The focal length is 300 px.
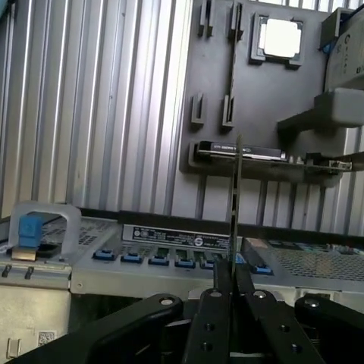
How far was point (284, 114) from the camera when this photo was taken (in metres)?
0.363

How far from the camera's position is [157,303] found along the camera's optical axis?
0.101 m

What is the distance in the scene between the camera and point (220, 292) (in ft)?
0.364

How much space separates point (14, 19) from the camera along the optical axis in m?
0.362

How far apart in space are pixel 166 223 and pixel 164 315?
0.262m

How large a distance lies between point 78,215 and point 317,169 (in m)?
0.232

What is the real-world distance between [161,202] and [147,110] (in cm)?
11.5

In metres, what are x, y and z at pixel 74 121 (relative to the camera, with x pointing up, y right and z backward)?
(0.072, -0.128, -0.367)

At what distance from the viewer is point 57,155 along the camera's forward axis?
14.50 inches

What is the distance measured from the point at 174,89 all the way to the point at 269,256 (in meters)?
0.225

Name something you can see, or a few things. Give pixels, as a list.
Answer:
- ram (234, 196)

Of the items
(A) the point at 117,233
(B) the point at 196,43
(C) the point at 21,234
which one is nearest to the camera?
(C) the point at 21,234

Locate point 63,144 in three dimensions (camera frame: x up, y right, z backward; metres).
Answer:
(0.045, -0.141, -0.368)

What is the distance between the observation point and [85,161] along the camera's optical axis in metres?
0.370

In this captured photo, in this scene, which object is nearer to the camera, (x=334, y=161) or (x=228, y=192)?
(x=334, y=161)

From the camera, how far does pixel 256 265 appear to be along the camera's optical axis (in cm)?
24.3

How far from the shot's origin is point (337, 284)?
22.0cm

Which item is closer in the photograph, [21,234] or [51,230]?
[21,234]
